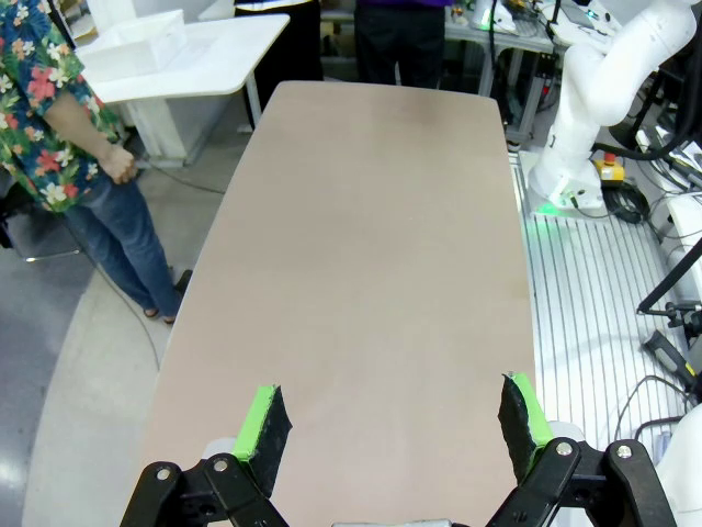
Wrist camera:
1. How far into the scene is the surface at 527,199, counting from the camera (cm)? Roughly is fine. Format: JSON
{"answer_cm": 96}
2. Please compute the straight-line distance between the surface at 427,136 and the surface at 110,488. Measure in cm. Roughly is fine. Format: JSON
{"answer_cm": 168}
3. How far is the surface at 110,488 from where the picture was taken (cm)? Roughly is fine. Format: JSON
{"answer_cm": 121}
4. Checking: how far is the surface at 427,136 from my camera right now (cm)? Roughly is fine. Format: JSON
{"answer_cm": 88}
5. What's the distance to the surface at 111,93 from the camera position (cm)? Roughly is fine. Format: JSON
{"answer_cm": 109}
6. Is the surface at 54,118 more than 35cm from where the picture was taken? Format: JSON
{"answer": true}
